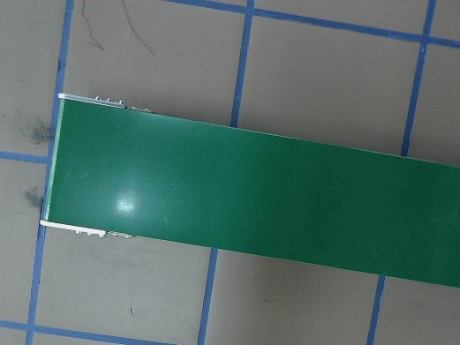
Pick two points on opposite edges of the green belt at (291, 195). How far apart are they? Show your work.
Real span ≈ 14.8 cm
Endpoints: (281, 258), (300, 140)
Span in the image = sqrt((300 - 281)^2 + (258 - 140)^2) = 120 px
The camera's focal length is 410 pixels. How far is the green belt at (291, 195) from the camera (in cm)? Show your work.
Distance = focal length * real span / span in the image = 410 * 14.8 / 120 = 50.6 cm
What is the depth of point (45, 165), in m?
0.566
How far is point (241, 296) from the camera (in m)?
0.584
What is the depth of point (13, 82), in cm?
55.8
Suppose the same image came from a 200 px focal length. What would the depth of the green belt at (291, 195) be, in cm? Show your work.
Distance = focal length * real span / span in the image = 200 * 14.8 / 120 = 24.7 cm
